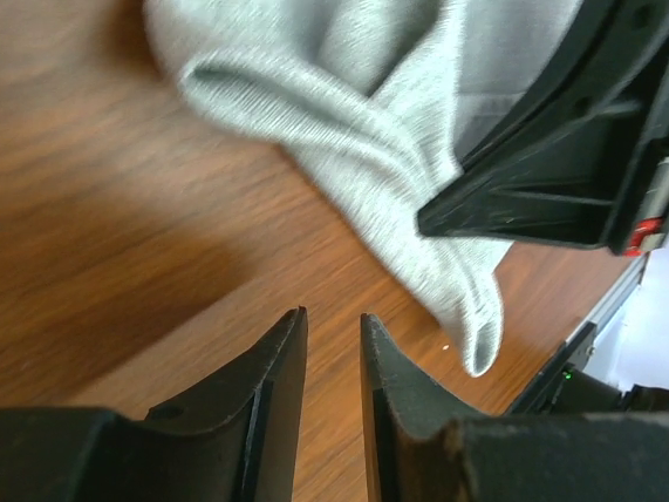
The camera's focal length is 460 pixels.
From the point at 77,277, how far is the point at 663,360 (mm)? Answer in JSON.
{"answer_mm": 849}
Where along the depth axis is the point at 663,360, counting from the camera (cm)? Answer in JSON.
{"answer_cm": 70.4}
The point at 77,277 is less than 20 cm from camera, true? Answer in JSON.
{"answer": true}
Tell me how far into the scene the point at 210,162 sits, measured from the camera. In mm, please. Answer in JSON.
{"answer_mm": 140}
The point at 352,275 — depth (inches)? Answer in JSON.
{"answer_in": 8.1}
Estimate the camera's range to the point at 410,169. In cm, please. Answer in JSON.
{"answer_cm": 18.3}
